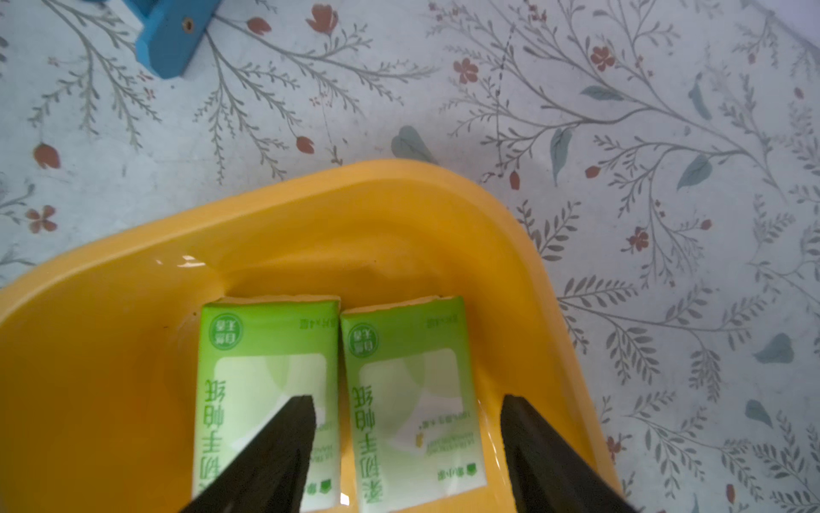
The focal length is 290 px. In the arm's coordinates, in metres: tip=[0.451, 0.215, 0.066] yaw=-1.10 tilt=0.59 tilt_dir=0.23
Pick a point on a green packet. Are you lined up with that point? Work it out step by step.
Green packet: at (414, 412)
Going straight down, the gripper lands at: (400, 393)
Gap right in the picture ≈ 0.005 m
Gap up in the picture ≈ -0.007 m
Picture right, in the arm's axes = (cos(yaw), sin(yaw)) = (cos(-1.10), sin(-1.10)) = (0.454, -0.891)
Picture up, in the arm's axes = (-sin(yaw), cos(yaw)) = (0.891, 0.454)
Move = gap right · picture right + gap up · picture up = 0.005 · (0.454, -0.891) + (-0.007) · (0.891, 0.454) = (-0.004, -0.008) m
Target = tip + move = (0.451, 0.215) + (-0.004, -0.008) = (0.447, 0.207) m
Length of the move = √((-0.004)² + (-0.008)²) = 0.009 m
Lined up (within 0.02 m)? 0.009 < 0.02, so yes
